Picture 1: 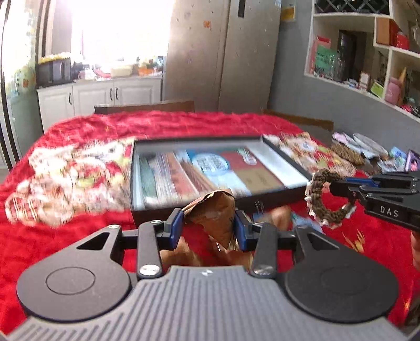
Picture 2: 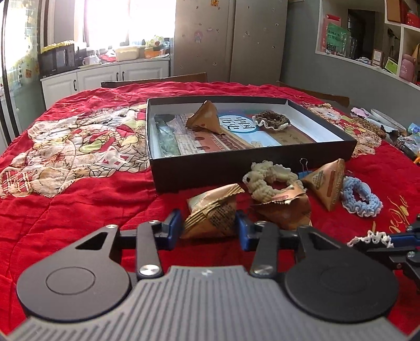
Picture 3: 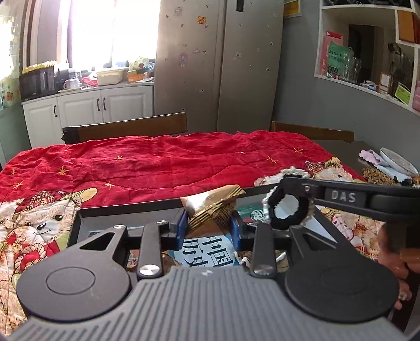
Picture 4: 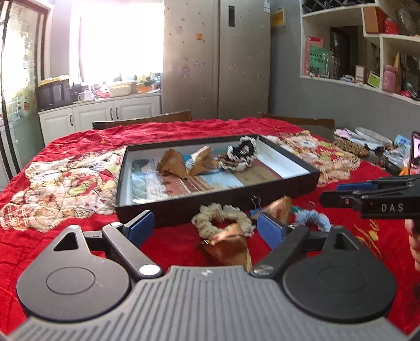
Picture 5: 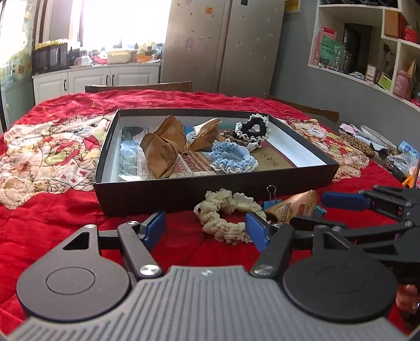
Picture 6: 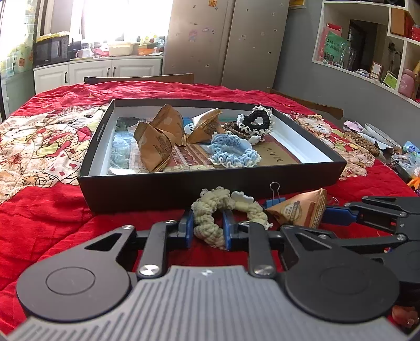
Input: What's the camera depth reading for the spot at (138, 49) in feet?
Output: 5.2 ft
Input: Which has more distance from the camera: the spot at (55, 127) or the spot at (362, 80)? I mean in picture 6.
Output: The spot at (362, 80)
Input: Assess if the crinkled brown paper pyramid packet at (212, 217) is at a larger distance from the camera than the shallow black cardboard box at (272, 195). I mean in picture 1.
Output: No
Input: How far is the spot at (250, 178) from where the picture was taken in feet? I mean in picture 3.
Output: 1.2 ft
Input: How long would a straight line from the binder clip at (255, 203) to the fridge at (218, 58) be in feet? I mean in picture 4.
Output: 4.7 ft
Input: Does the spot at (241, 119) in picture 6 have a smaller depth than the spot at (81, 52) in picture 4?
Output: Yes
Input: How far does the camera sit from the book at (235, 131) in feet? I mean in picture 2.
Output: 1.1 ft
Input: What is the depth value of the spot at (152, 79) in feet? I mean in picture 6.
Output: 2.4 ft
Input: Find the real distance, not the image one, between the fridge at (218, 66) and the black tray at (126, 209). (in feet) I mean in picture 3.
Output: 4.1 ft
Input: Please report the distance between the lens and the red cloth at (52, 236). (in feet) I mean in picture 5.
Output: 0.4 ft
